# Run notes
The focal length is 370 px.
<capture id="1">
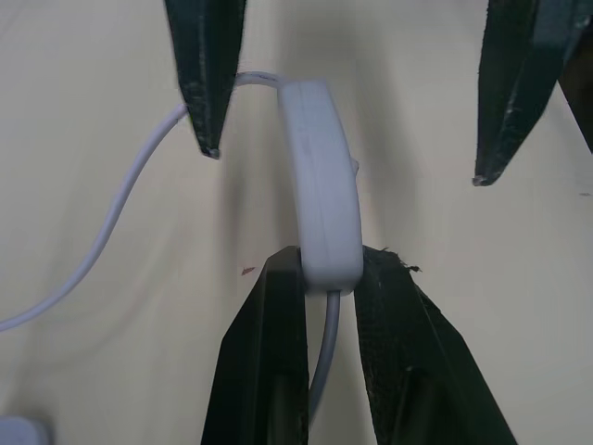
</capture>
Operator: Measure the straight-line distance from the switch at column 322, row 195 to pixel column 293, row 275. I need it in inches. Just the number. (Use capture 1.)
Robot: 0.7
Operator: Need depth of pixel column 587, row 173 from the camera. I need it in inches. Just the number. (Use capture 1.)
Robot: 6.5
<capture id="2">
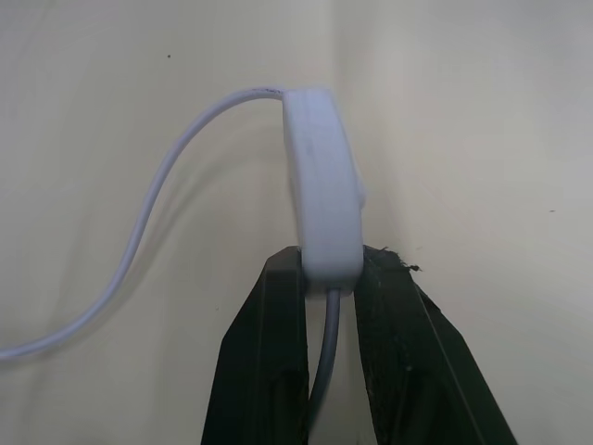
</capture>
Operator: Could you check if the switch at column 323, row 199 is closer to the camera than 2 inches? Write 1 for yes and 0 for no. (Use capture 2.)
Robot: 0
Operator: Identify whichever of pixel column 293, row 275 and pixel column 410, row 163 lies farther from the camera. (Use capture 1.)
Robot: pixel column 410, row 163
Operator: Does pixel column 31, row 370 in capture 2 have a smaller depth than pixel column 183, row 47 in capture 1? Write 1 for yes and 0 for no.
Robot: 0
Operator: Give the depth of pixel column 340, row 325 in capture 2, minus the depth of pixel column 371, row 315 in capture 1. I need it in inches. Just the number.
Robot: 1.5
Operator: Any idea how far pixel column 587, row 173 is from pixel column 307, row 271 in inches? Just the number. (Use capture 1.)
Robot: 6.4
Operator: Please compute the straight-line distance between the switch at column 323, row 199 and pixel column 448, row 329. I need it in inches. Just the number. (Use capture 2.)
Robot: 1.4
